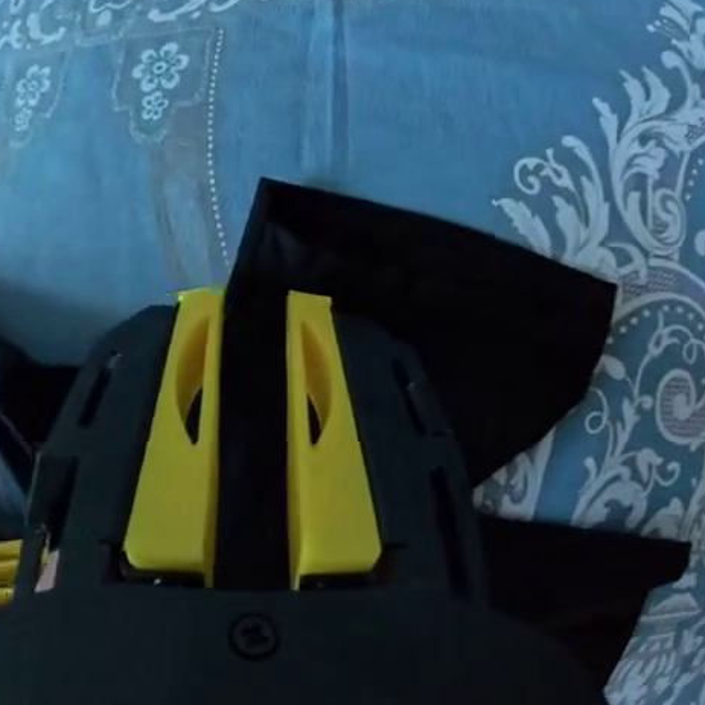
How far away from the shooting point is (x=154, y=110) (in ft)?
0.628

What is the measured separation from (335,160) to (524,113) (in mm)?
95

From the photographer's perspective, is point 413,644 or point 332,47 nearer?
point 413,644

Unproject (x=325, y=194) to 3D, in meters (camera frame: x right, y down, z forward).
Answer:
(-0.011, -0.071, 0.184)

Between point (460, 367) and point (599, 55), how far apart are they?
175 millimetres

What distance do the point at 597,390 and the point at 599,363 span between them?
0.48 inches

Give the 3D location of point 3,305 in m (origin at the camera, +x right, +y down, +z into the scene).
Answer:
(-0.216, -0.026, 0.205)

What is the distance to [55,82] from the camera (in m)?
0.196

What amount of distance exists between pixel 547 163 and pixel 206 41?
0.629 ft

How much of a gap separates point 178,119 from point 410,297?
152 mm

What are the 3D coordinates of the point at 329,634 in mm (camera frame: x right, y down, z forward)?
(-1, 37, 50)

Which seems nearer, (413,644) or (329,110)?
(413,644)

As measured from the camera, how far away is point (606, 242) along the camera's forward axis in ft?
0.592

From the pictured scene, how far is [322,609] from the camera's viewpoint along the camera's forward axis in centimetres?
5.2

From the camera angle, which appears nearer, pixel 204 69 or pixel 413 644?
pixel 413 644

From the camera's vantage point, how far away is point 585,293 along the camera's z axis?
0.182m

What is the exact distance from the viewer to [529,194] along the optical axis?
0.182 meters

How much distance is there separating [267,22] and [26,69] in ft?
0.611

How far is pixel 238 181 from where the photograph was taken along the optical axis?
190 millimetres

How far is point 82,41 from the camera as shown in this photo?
0.194 metres

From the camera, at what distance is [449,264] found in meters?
0.184
